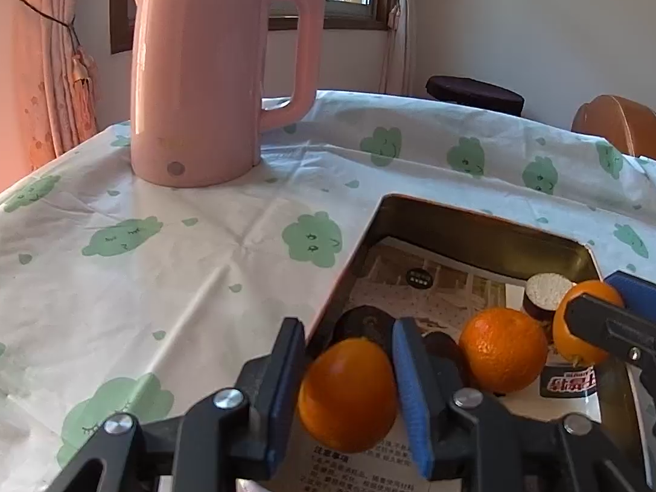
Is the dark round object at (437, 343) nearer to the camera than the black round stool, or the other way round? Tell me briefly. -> The dark round object, it seems.
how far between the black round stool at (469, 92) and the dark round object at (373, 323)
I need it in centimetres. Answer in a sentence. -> I get 200.5 cm.
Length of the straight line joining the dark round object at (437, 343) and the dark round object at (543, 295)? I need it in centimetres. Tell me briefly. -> Approximately 8.1 cm.
